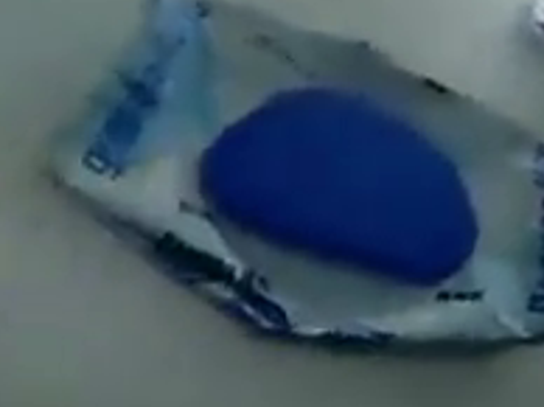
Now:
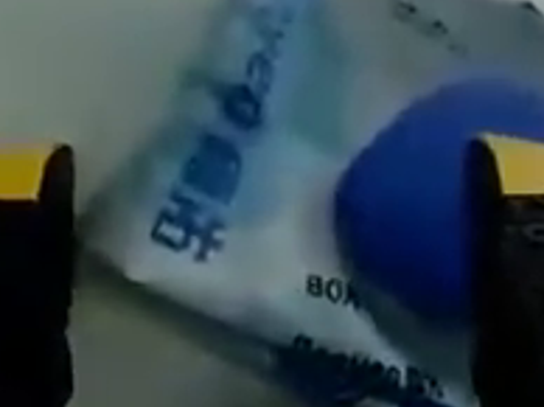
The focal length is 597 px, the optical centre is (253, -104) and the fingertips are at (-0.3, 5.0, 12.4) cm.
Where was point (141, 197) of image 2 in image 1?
[78, 137]
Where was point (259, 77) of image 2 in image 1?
[152, 77]
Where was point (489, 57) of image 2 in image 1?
[329, 77]
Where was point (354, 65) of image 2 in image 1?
[224, 75]
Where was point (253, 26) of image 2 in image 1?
[152, 47]
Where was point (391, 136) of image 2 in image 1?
[247, 121]
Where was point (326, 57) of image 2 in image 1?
[206, 68]
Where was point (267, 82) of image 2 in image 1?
[162, 80]
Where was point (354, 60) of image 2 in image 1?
[224, 71]
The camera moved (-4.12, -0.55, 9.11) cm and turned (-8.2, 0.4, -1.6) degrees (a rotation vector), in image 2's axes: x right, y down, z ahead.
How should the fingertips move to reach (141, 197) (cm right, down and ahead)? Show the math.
Match in image 1: (78, 137)
Lens distortion: large, but it has little effect on this depth
Corrected for the turn = (78, 137) rotated by (8.2, -0.4, 1.6) degrees = (76, 38)
Parallax in y = 38 - 197 = -159 px
Pixels from centre = 38 - (-104) = 142 px
Depth = (focal length * move down - pixels from centre * move ahead) / parallax = (597 * (-0.55) - 142 * 9.11) / (-159) = (-328.35 - 1293.62) / (-159) = -1621.97 / (-159) = 10.2 cm
Right of the camera ≈ -2.1 cm
Down from the camera ≈ 5.7 cm
Offset = (right, down, depth) - fingertips = (-2.1, 5.7, 10.2) - (-0.3, 5.0, 12.4) = (-1.8, 0.7, -2.2) cm
Is that point where the fingertips would close? yes
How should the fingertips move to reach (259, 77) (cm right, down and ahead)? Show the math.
Match in image 1: (152, 77)
Lens distortion: small
Corrected for the turn = (152, 77) rotated by (8.2, -0.4, 1.6) degrees = (147, -16)
Parallax in x = 147 - 259 = -112 px
Pixels from centre = 147 - 253 = -106 px
Depth = (focal length * move right - pixels from centre * move ahead) / parallax = (597 * (-4.12) - (-106) * 9.11) / (-112) = (-2459.64 - (-965.66)) / (-112) = -1493.98 / (-112) = 13.3 cm
Right of the camera ≈ 0.1 cm
Down from the camera ≈ 4.2 cm
Offset = (right, down, depth) - fingertips = (0.1, 4.2, 13.3) - (-0.3, 5.0, 12.4) = (0.4, -0.8, 0.9) cm
Is that point where the fingertips would close? maybe
